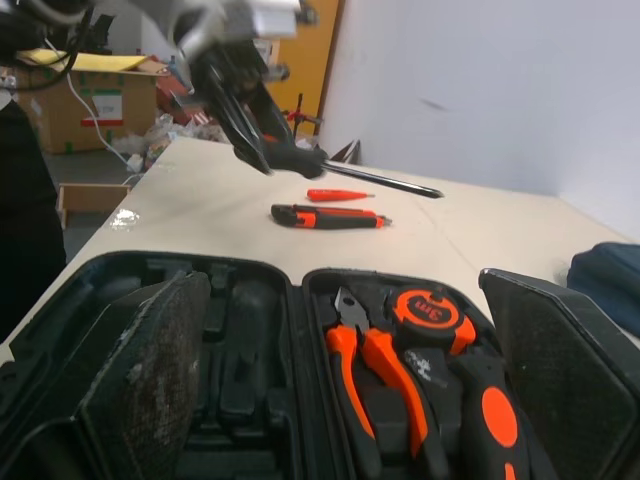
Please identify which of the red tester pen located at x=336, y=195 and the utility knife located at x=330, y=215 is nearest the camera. The utility knife.
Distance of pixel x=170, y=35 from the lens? The camera is 11.0in from pixel x=170, y=35.
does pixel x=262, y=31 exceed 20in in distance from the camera no
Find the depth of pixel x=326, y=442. 7.2in or so.
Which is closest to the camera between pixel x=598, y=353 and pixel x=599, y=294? I'd say pixel x=598, y=353.
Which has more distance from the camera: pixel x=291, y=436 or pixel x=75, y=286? I think pixel x=75, y=286.
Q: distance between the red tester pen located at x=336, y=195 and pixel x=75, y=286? I get 13.9in.
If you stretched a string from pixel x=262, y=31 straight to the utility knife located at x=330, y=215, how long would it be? It comes to 9.3in.
